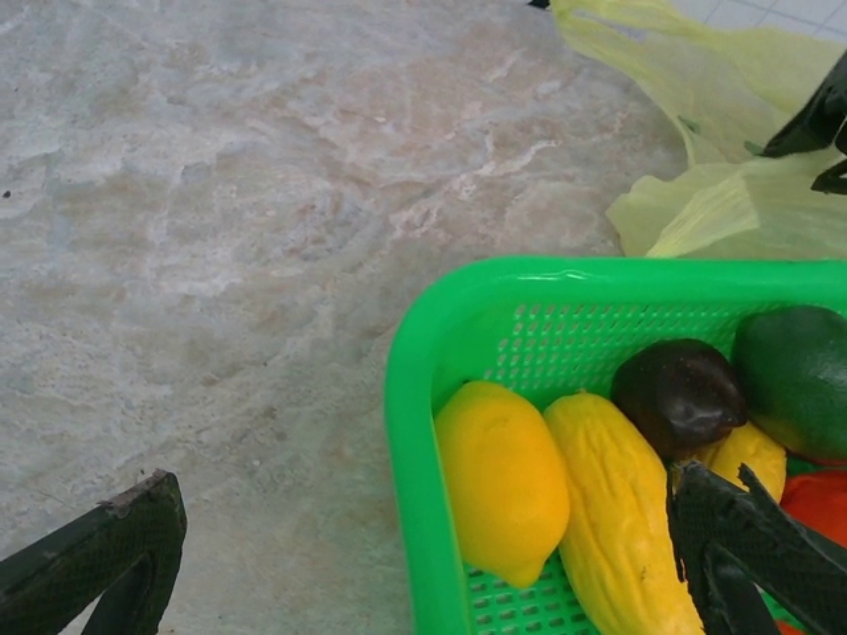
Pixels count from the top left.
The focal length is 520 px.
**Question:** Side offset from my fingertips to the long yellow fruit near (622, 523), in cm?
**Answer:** 8.4 cm right

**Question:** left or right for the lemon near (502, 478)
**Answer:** right

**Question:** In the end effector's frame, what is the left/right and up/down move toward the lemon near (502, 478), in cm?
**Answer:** 3.0 cm right and 7.9 cm down

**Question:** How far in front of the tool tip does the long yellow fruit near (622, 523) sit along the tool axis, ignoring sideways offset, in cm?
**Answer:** around 8.6 cm

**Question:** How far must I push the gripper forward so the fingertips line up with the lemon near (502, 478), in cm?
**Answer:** around 8.6 cm

